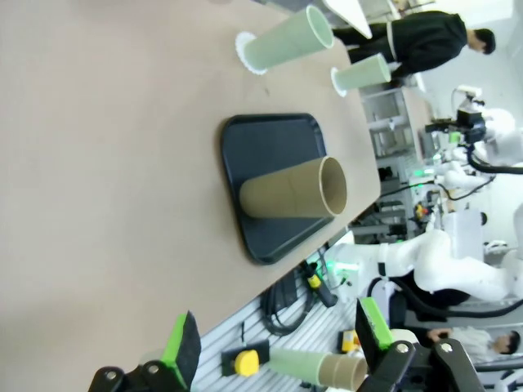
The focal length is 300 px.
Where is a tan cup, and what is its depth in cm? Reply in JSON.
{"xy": [294, 189], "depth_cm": 40.3}
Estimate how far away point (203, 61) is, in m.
0.456
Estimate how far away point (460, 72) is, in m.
3.124
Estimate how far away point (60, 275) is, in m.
0.265
